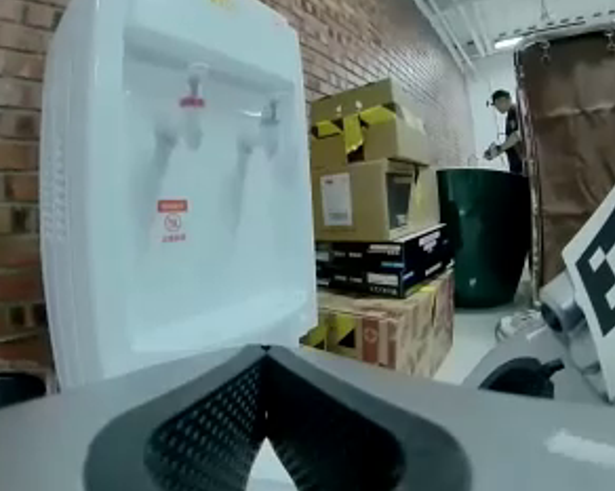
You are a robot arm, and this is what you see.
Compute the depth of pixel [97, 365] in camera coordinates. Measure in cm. 22.7
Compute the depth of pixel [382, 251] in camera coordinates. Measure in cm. 91.7
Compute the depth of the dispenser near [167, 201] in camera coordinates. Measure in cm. 29.2
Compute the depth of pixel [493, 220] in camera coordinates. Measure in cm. 143.4
